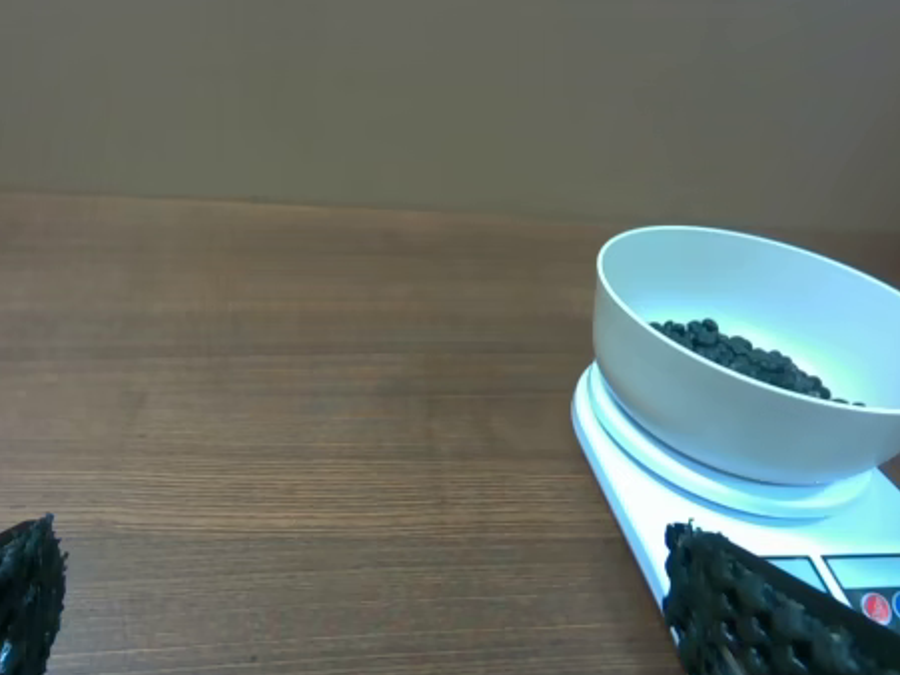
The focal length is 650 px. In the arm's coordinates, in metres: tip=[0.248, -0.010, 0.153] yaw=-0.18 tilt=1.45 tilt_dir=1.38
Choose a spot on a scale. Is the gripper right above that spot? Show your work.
Scale: at (845, 532)
Going straight down, the gripper lands: below the image
Offset right in the image ~ 0.228 m
Offset up in the image ~ 0.137 m
Image right, in the arm's axes = (cos(yaw), sin(yaw)) = (cos(-0.18), sin(-0.18)) = (0.984, -0.179)
Image up, in the arm's axes = (-sin(yaw), cos(yaw)) = (0.179, 0.984)
Move = offset right * image right + offset up * image up = 0.228 * (0.984, -0.179) + 0.137 * (0.179, 0.984) = (0.249, 0.094) m
Target = tip + move = (0.248, -0.010) + (0.249, 0.094) = (0.497, 0.084) m
Distance to move = sqrt(0.249**2 + 0.094**2) = 0.266 m
Lined up (within 0.02 m)? 0.266 >= 0.02, so no
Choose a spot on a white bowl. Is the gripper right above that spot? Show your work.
White bowl: at (809, 308)
Going straight down, the gripper lands: below the image
Offset right in the image ~ 0.254 m
Offset up in the image ~ 0.256 m
Image right, in the arm's axes = (cos(yaw), sin(yaw)) = (cos(-0.18), sin(-0.18)) = (0.984, -0.179)
Image up, in the arm's axes = (-sin(yaw), cos(yaw)) = (0.179, 0.984)
Move = offset right * image right + offset up * image up = 0.254 * (0.984, -0.179) + 0.256 * (0.179, 0.984) = (0.296, 0.206) m
Target = tip + move = (0.248, -0.010) + (0.296, 0.206) = (0.544, 0.196) m
Distance to move = sqrt(0.296**2 + 0.206**2) = 0.361 m
Lined up (within 0.02 m)? 0.361 >= 0.02, so no
